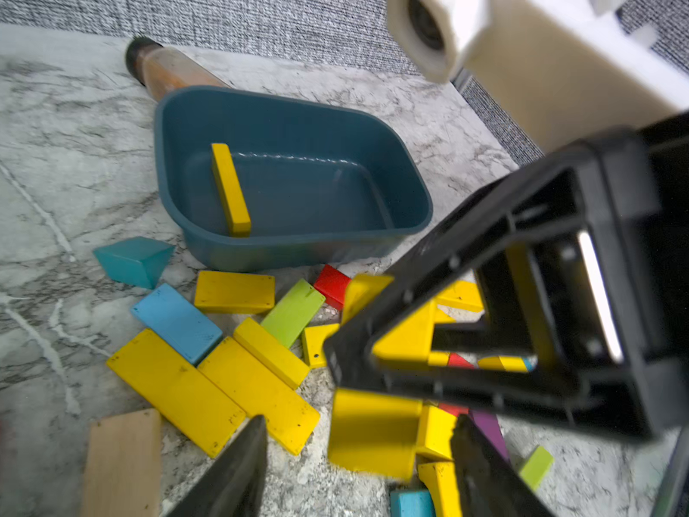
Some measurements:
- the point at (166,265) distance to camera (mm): 239
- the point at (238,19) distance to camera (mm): 416
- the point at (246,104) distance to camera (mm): 286
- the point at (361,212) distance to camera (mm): 339
